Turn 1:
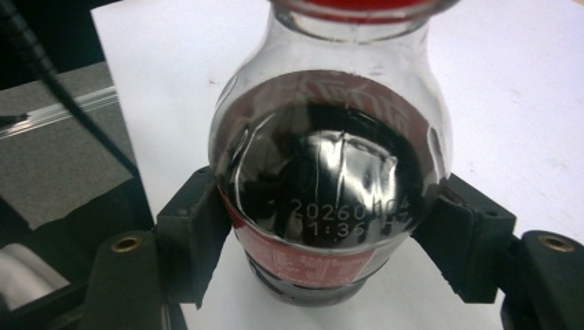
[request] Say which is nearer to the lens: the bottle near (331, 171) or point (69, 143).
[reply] bottle near (331, 171)
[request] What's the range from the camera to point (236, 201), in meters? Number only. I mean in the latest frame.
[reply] 0.075
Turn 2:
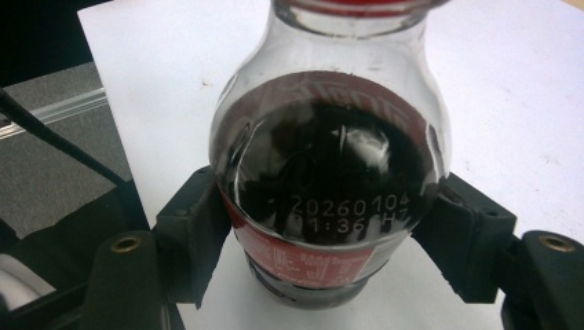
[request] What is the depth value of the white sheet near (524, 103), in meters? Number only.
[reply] 0.249
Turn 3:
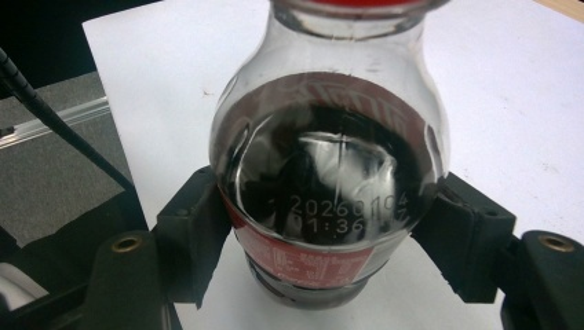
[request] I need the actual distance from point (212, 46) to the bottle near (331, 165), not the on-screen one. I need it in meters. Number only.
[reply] 0.299
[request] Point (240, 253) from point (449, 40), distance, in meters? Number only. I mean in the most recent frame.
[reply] 0.302
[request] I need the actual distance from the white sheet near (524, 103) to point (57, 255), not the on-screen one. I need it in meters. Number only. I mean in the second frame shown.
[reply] 0.426
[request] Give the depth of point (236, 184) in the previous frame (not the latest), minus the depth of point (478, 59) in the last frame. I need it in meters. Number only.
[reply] -0.221
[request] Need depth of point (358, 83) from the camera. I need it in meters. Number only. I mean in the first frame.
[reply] 0.068
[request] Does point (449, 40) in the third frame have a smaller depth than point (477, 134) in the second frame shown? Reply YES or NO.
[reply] NO
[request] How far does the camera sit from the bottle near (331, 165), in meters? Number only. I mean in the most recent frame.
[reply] 0.063
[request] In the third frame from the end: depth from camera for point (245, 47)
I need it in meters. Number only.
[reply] 0.303
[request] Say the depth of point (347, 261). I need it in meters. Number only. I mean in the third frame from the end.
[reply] 0.076
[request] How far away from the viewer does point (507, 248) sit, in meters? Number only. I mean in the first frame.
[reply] 0.072
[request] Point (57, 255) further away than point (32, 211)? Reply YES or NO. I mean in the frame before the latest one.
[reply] NO
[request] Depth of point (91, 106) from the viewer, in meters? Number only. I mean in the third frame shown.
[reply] 1.006
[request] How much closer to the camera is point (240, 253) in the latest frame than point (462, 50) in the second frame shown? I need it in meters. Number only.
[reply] 0.103
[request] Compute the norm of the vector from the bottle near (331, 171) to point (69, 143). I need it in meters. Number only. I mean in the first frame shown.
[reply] 1.086
